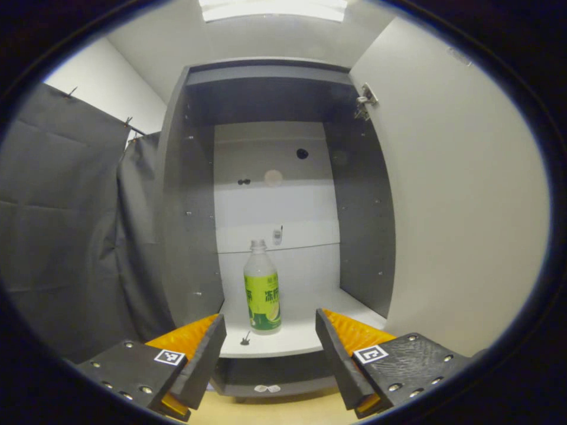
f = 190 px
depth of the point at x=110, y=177 It's 32.3 inches away.
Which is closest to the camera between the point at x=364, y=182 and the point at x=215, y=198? The point at x=364, y=182 is in front.
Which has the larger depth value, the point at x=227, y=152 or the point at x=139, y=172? The point at x=139, y=172 is further away.
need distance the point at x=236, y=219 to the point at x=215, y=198 The distance is about 3.8 inches.
